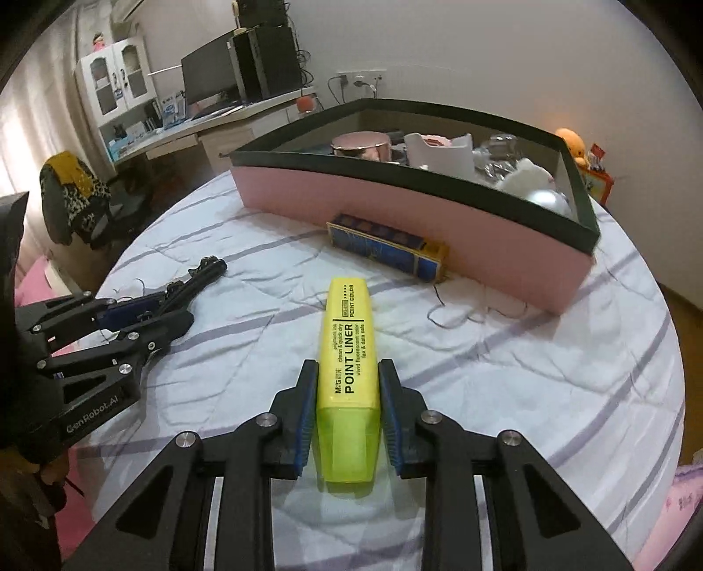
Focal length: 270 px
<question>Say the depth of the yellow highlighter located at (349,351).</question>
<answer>5 inches</answer>
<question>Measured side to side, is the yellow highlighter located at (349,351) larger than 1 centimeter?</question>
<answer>Yes</answer>
